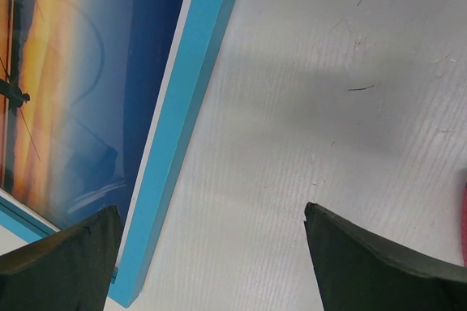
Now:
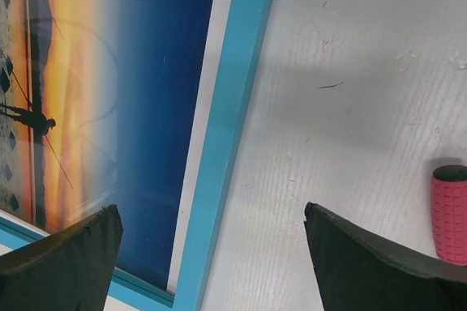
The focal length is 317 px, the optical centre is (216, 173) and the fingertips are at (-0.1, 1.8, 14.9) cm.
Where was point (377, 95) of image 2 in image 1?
[409, 99]
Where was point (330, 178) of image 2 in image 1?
[354, 184]
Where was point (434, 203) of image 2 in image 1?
out of view
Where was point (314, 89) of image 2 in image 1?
[343, 91]
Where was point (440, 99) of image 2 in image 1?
out of view
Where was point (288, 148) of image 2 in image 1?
[311, 151]
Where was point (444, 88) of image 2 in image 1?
out of view
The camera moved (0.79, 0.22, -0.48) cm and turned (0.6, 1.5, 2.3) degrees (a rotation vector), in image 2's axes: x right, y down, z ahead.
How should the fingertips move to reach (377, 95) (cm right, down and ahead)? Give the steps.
Same point in image 1: (409, 99)
Lens distortion: small, but the parallax is too slight for a reliable depth
Estimated depth ~ 18.1 cm
Right of the camera = (x - centre x) * depth / focal length = (377 - 216) * 18.1 / 317 = 9.2 cm
Down from the camera = (y - centre y) * depth / focal length = (95 - 173) * 18.1 / 317 = -4.5 cm
From the fingertips = (right, down, depth) - fingertips = (9.2, -4.5, 18.1) - (-0.1, 1.8, 14.9) = (9.3, -6.3, 3.2) cm
Would closing now pinch that exact spot? no
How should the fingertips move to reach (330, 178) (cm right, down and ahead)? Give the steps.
Same point in image 1: (354, 184)
Lens distortion: small
Without the rotation = (354, 184) rotated by (-0.6, -1.5, -2.3) degrees = (345, 182)
Parallax in x = 345 - 330 = 15 px
Pixels from centre = 345 - 216 = 129 px
Depth = (focal length * move right - pixels from centre * move ahead) / parallax = (317 * 0.79 - 129 * (-0.48)) / 15 = (250.43 - (-61.92)) / 15 = 312.35 / 15 = 20.8 cm
Right of the camera = (x - centre x) * depth / focal length = (330 - 216) * 20.8 / 317 = 7.5 cm
Down from the camera = (y - centre y) * depth / focal length = (178 - 173) * 20.8 / 317 = 0.3 cm
From the fingertips = (right, down, depth) - fingertips = (7.5, 0.3, 20.8) - (-0.1, 1.8, 14.9) = (7.6, -1.5, 5.9) cm
Would closing now pinch that exact spot? no
